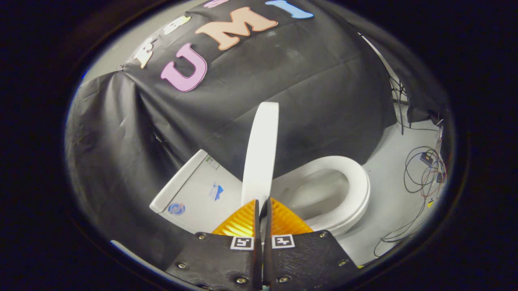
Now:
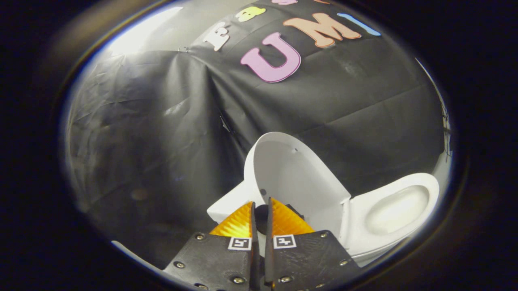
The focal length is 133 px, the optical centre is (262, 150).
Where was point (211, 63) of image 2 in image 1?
[141, 79]
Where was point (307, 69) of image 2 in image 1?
[213, 73]
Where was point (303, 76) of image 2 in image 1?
[211, 81]
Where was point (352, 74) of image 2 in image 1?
[254, 70]
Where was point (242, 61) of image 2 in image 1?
[161, 76]
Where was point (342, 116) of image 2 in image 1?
[247, 111]
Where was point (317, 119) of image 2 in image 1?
[225, 117]
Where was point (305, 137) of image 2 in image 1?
[220, 134]
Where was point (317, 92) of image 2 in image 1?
[222, 94]
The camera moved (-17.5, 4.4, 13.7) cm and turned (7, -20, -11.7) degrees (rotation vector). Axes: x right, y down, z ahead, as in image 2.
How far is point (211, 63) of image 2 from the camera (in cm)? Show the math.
In image 1: (141, 79)
Lens distortion: too large to triangulate
Estimated depth ≈ 66.5 cm
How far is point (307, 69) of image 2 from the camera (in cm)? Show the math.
In image 1: (213, 73)
Lens distortion: too large to triangulate
Estimated depth ≈ 48.7 cm
